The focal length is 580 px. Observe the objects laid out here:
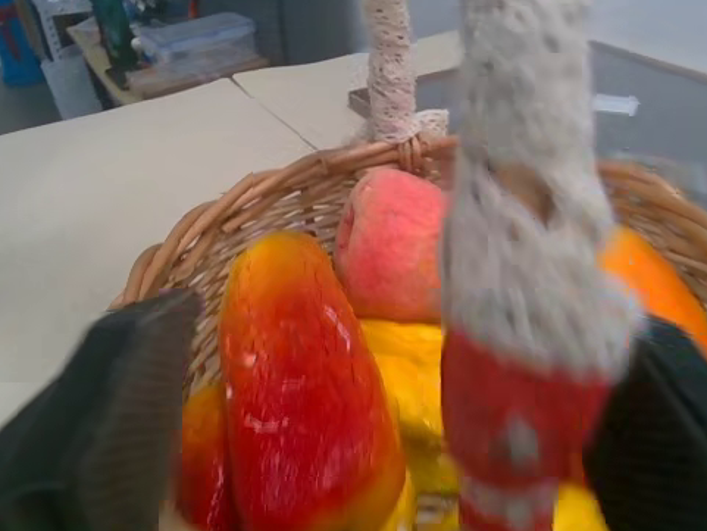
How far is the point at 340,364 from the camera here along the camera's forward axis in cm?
16.5

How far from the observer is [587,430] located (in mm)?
72

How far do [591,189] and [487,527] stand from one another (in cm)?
4.7

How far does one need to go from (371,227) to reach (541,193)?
0.515 feet

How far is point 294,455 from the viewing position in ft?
0.478

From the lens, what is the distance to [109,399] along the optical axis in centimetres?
6.4

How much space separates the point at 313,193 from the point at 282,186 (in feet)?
0.049

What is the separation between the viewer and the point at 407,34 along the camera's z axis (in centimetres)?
22.2

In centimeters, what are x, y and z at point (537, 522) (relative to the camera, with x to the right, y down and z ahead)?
(2.4, 3.4, 7.7)

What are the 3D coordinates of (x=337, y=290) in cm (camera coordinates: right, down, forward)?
(-0.5, 0.8, 19.2)

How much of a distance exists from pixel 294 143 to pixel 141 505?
18.55 inches

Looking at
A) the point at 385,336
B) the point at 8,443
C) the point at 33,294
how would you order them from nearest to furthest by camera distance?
the point at 8,443 < the point at 385,336 < the point at 33,294

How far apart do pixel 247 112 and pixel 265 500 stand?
511 mm

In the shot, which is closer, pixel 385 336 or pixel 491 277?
pixel 491 277

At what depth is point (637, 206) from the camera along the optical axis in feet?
0.759

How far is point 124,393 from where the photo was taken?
0.067 meters

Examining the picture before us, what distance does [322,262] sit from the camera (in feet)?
0.659

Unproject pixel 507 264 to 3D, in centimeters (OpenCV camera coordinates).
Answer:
(1.6, 0.0, 6.2)

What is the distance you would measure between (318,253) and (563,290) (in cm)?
14.6

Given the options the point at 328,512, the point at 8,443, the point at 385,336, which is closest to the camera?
the point at 8,443

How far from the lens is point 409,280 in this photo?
21.1 cm

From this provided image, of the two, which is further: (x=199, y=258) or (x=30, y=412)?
(x=199, y=258)

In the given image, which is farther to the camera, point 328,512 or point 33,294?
point 33,294
